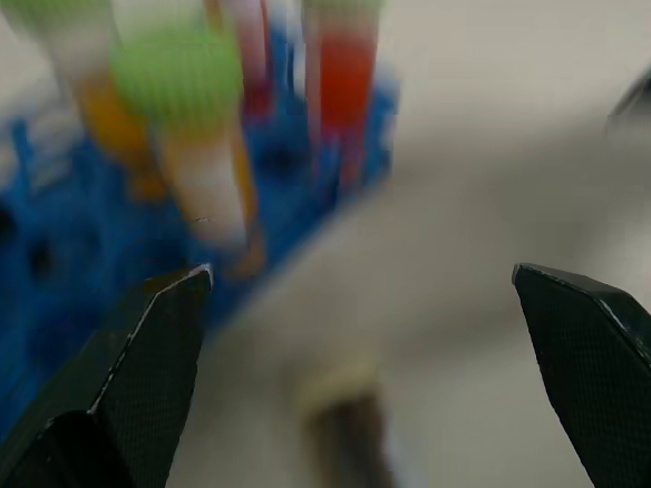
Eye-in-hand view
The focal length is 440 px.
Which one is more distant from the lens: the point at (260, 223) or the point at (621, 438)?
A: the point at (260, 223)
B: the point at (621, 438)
A
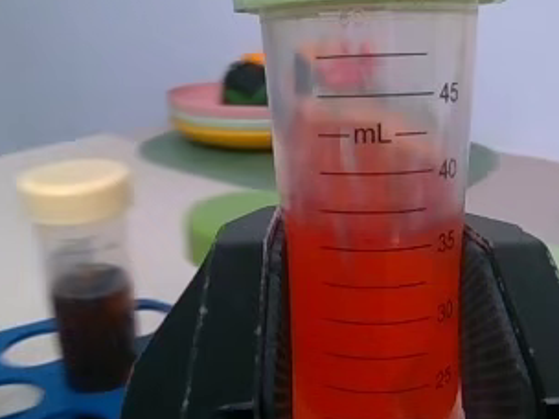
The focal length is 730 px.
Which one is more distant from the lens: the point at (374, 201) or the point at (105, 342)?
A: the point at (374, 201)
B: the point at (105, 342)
B
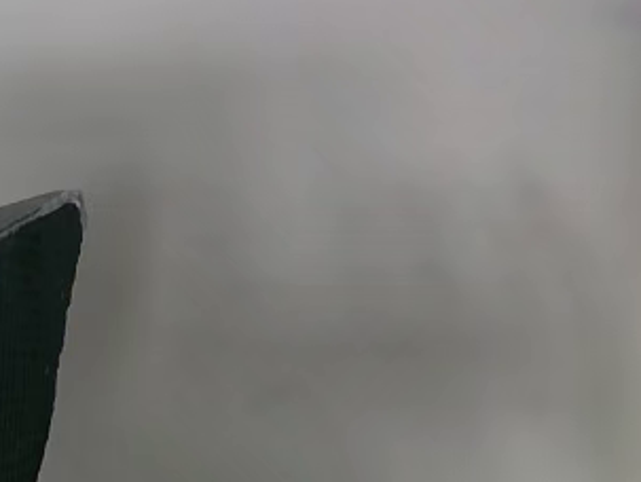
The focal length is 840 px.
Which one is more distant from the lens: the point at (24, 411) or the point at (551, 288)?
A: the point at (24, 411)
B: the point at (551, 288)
B
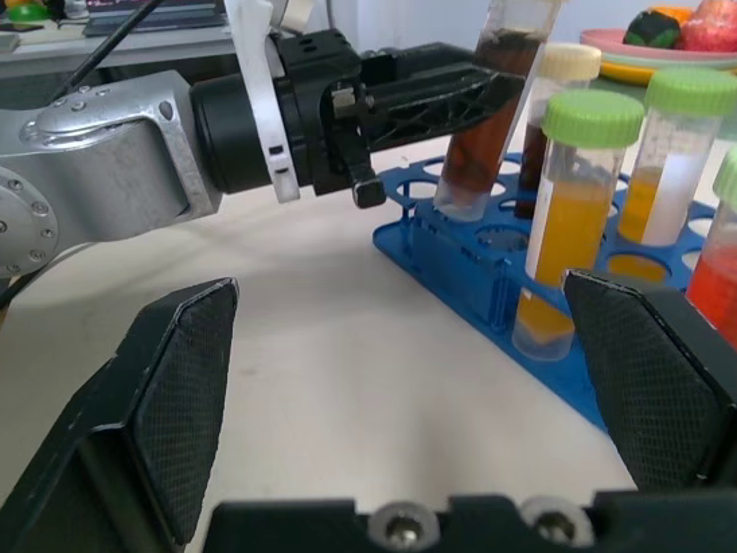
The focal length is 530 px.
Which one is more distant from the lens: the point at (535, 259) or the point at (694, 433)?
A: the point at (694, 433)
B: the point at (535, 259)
B
